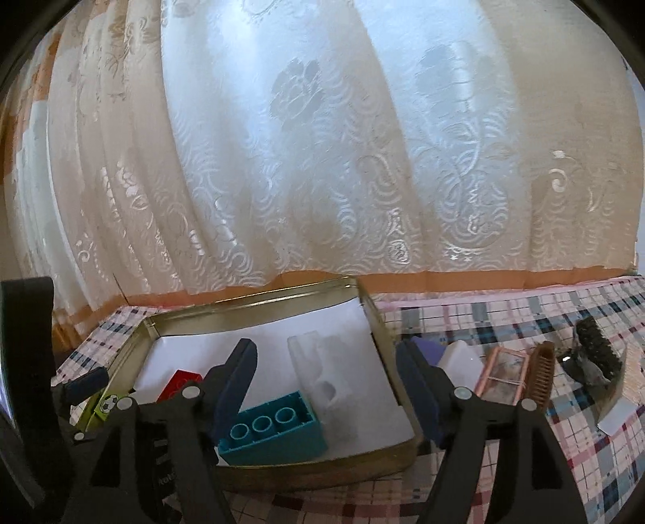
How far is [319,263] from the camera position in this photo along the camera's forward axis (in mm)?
323

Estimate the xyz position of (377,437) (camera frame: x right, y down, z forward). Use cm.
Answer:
(3.7, 11.4, 14.7)

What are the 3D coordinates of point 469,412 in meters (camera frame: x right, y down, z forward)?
(0.047, 0.044, 0.061)

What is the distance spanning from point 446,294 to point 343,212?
0.538 ft

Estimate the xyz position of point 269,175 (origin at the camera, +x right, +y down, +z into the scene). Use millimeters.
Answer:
(-72, -130, 291)

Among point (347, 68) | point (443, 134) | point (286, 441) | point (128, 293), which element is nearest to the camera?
point (286, 441)

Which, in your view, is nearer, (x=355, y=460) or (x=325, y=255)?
(x=355, y=460)

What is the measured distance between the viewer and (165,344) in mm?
272

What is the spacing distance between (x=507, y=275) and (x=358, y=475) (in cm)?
29.2

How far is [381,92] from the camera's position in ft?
0.606

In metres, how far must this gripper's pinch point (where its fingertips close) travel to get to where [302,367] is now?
0.043

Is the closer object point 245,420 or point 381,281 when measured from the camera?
point 245,420

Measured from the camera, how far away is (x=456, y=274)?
11.10 inches

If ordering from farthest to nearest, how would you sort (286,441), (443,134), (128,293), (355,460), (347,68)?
(128,293), (443,134), (347,68), (286,441), (355,460)

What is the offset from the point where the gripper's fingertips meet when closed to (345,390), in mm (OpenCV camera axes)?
(11, 32, 9)

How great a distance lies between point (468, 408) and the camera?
63 mm

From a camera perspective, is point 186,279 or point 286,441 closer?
point 286,441

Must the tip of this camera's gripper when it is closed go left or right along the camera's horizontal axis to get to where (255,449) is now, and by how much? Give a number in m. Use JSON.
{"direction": "left", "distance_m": 0.042}

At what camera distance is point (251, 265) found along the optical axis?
31.3cm

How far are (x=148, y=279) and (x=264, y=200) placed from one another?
283 mm

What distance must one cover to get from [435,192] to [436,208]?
0.058 ft

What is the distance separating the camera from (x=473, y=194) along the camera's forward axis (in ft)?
0.731

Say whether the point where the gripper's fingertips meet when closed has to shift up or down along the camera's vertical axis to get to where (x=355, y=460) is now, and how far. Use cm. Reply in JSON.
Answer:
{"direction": "down", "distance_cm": 5.9}

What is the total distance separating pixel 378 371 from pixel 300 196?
0.698ft

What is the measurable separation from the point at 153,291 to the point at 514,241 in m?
0.585

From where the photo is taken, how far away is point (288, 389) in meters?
0.204

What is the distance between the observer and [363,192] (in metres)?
0.246
